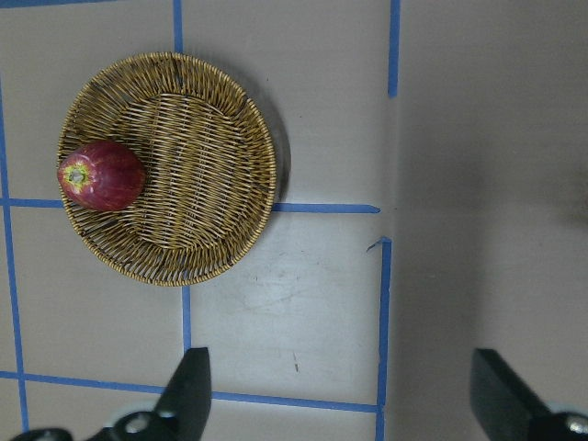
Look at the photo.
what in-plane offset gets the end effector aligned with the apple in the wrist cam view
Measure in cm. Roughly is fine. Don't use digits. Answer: left twenty-two centimetres, then up two centimetres
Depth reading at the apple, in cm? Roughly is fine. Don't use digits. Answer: forty-three centimetres
